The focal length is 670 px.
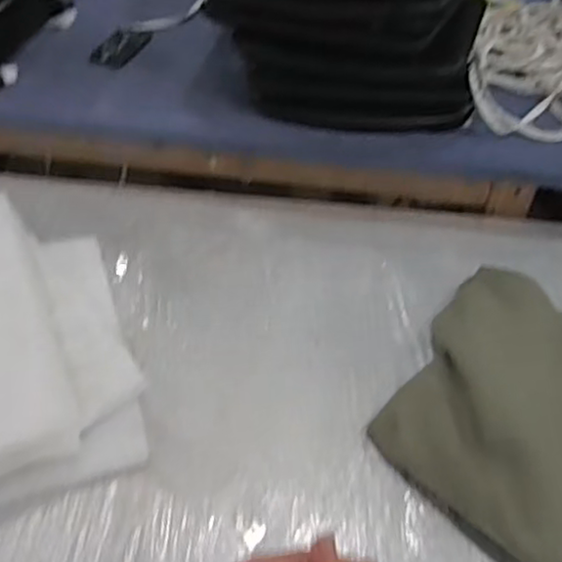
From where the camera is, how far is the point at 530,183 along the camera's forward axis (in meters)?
1.330

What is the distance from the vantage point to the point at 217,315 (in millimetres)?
1147

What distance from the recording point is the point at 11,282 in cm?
106.6

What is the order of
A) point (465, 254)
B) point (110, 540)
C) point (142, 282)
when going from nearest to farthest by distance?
point (110, 540) → point (142, 282) → point (465, 254)

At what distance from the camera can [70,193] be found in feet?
4.440

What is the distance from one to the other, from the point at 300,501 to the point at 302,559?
479 mm

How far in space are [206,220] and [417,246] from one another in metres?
0.414

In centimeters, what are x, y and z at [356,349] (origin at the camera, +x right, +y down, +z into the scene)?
(12.5, 11.5, 110.6)

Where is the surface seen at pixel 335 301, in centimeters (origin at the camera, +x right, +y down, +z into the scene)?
(9.7, 3.9, 118.7)

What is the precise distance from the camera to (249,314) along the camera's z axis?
115.2 centimetres

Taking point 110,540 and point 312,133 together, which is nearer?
point 110,540

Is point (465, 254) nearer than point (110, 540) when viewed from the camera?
No

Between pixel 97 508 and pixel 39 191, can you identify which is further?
pixel 39 191

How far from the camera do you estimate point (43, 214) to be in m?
1.270

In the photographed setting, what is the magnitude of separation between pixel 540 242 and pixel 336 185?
417 mm

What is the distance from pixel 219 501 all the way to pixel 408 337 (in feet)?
1.383

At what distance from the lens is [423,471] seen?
925mm

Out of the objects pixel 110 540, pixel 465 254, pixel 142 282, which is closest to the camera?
pixel 110 540

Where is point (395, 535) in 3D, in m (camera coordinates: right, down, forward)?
(0.153, 0.340, 0.877)

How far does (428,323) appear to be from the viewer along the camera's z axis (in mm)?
1142

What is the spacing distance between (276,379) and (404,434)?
21.9cm

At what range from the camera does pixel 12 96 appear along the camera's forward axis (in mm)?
1404

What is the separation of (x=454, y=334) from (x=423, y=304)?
0.149 metres
